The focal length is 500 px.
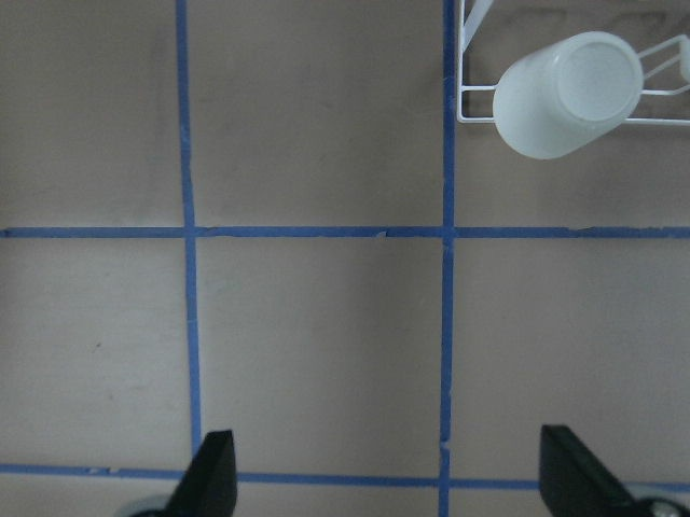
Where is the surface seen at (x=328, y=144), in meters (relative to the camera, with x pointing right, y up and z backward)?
(-0.017, 0.102, -0.451)

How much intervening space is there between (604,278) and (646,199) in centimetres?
7.7

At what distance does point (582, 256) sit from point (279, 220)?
27.4cm

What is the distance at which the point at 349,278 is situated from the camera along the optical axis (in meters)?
0.462

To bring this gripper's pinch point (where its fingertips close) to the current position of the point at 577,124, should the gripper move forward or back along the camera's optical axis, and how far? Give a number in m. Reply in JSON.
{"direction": "forward", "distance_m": 0.125}

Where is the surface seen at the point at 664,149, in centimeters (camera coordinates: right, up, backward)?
(27.5, 9.5, -43.2)

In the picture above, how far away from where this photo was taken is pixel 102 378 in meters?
0.487

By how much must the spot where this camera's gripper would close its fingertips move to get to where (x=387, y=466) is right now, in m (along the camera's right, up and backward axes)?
(0.027, -0.142, -0.319)

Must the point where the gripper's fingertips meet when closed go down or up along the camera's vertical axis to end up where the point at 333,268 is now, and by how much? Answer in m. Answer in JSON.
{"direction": "up", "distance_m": 0.048}

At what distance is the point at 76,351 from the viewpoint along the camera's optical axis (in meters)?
0.486

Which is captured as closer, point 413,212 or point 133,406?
point 413,212

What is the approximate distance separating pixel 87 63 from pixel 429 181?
0.329 metres

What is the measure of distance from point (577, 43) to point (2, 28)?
1.602ft

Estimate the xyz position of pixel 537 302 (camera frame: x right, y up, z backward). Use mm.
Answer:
(172, -39, -454)

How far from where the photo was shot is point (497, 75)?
0.434 m

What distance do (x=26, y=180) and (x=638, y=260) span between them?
0.567 metres

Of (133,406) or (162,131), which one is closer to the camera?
(162,131)

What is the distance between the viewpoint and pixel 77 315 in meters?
0.482

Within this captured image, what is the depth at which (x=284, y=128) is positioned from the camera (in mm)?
451

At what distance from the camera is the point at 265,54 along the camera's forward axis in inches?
17.53

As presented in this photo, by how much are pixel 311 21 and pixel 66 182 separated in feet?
0.889

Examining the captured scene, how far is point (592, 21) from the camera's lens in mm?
424

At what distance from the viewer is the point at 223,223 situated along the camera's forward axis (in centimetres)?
46.4

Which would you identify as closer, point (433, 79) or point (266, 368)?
point (433, 79)

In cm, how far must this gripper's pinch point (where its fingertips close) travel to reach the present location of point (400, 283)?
30.4
